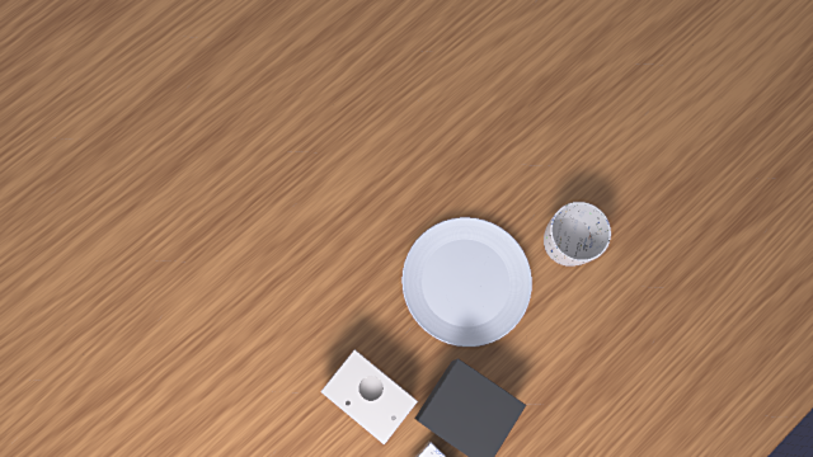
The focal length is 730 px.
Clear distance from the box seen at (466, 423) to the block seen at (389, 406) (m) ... 0.010 m
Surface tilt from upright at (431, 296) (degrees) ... 89 degrees
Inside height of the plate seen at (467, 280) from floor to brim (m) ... 0.012 m
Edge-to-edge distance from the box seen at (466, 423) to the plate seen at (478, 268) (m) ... 0.017 m
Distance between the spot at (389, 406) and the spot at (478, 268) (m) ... 0.195 m
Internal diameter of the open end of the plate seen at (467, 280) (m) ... 0.143 m
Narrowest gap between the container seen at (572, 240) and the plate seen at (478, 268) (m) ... 0.026 m
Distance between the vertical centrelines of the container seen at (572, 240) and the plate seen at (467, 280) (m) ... 0.130 m
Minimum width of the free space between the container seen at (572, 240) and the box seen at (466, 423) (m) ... 0.157 m
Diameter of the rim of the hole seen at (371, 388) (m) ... 0.025 m
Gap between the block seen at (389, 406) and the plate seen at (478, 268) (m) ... 0.066 m
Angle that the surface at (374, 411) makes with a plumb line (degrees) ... 90 degrees
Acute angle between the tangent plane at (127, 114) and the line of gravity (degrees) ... 90 degrees
